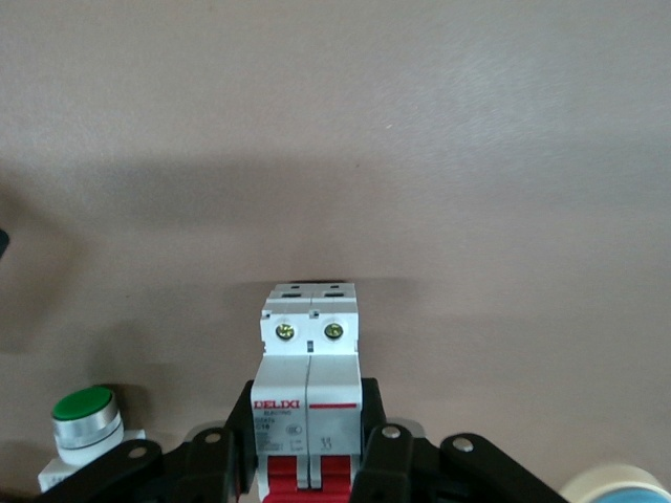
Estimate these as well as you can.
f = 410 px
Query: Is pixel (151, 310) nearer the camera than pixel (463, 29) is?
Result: no
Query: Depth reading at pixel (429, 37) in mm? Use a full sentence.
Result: Judging by eye, pixel (429, 37) is 169 millimetres from the camera.
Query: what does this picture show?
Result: it shows a white and red delixi circuit breaker between black gripper fingers over a plain beige surface, with a green button nearby.
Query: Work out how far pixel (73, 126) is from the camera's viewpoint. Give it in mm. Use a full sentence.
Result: The camera's distance to pixel (73, 126) comes out to 177 millimetres.
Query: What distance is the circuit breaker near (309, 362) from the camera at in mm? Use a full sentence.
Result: The circuit breaker near (309, 362) lies at roughly 147 millimetres from the camera.
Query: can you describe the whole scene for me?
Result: a black gripper reaches in from the bottom of the view and is around a white circuit breaker with red switches. a green-topped push button sits to the left, and part of a round white and blue object shows in the bottom right corner. the rest is a plain greyish-beige surface with some soft shadows.
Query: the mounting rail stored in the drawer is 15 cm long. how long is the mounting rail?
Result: 15 cm
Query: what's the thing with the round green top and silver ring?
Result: it looks like a push button with a green cap and a metal collar.
